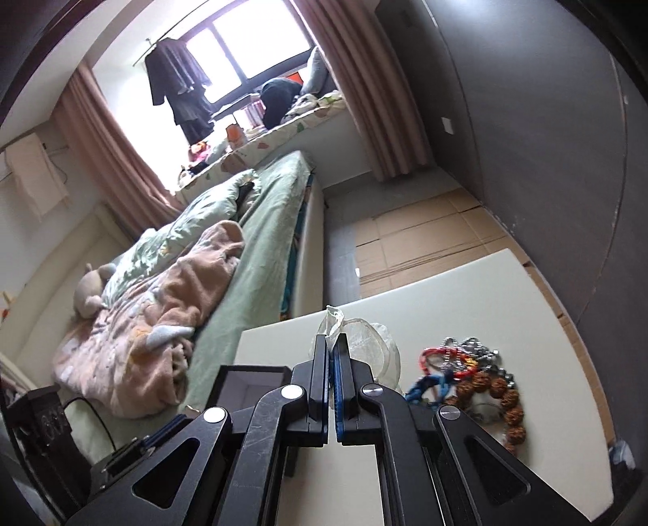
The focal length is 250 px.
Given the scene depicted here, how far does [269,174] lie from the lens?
1.251 meters

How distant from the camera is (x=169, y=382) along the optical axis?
13.51 inches

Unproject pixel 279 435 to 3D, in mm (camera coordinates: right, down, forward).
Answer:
(-14, 45, 61)

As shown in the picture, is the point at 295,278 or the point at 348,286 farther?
the point at 348,286

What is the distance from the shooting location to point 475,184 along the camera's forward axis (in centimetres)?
102.0

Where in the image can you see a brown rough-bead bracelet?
(510, 400)

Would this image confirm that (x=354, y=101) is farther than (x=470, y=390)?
Yes

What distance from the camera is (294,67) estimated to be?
69.98 inches

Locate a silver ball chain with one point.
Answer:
(474,347)

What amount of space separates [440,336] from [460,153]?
3.892 feet

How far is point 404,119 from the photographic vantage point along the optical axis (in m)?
1.268

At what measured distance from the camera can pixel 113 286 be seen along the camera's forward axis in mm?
1023

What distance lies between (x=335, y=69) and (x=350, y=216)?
92.6 centimetres

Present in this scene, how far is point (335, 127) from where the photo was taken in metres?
1.426

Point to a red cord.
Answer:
[445, 356]

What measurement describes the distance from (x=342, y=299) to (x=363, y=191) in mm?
954

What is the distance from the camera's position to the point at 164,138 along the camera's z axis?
1.745 meters

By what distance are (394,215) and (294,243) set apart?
2.188ft

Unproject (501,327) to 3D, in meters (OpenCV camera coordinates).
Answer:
(0.190, 0.053, 0.222)

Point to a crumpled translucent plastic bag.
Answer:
(364, 340)

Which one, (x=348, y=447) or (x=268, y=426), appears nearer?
(x=268, y=426)
